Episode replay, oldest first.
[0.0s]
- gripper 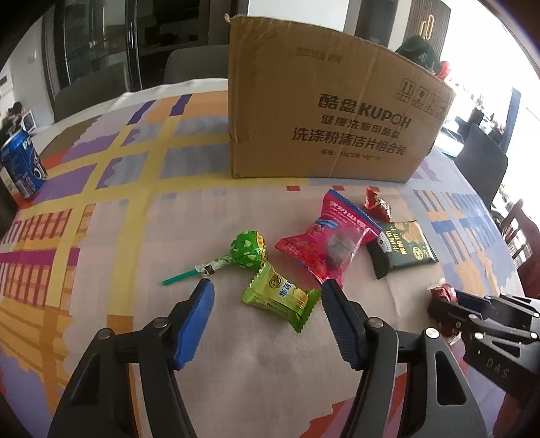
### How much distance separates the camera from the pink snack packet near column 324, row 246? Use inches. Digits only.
5.4

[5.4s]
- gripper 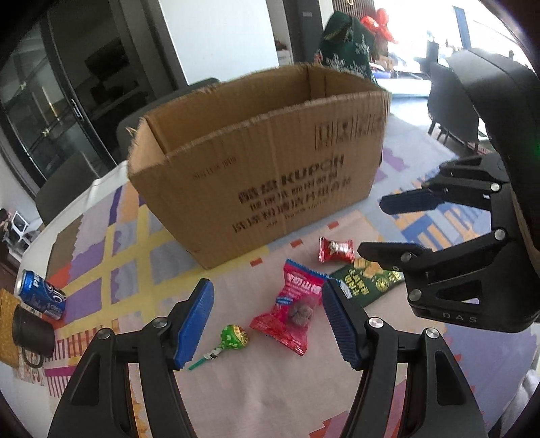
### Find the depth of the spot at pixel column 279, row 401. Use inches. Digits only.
5.5

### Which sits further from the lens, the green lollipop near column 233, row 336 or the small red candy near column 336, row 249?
small red candy

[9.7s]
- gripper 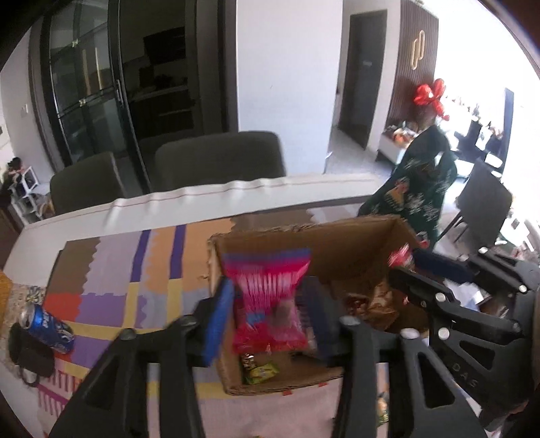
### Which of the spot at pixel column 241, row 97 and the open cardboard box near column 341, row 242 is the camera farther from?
spot at pixel column 241, row 97

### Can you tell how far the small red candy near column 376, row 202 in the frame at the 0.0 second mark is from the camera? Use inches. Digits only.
6.9

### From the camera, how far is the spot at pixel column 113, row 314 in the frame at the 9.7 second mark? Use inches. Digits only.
10.6

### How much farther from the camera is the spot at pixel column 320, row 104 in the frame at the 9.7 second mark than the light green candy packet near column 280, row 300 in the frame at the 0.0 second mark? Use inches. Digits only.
38.3

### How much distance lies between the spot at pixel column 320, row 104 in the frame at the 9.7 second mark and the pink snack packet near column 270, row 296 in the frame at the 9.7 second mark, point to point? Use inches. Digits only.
51.8

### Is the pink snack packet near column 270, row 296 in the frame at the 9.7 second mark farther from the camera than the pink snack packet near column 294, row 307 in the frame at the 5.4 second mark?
no

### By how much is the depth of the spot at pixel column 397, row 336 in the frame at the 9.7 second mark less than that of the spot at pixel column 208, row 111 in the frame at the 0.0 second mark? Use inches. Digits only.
9.4

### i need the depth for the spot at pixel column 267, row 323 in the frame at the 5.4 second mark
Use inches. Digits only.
6.7

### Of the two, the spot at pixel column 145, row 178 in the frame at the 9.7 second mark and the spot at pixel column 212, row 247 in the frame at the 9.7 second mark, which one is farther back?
spot at pixel column 145, row 178 in the frame at the 9.7 second mark

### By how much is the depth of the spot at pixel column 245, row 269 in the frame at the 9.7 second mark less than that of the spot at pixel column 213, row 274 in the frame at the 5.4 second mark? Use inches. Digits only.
4.6

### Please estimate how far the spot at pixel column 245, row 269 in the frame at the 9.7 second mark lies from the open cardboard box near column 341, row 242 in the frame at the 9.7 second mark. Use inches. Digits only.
6.4

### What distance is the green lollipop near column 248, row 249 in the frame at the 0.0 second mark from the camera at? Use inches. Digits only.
5.1

